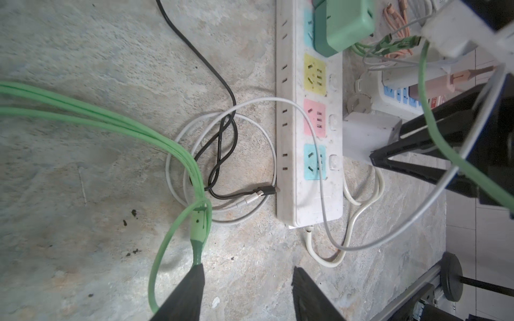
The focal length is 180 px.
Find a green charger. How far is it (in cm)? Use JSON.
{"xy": [342, 25], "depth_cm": 16.1}
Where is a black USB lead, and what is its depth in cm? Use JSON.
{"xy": [263, 191], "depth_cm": 18.5}
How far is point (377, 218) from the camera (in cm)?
31.5
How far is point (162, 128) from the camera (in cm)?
14.1
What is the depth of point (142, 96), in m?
0.135
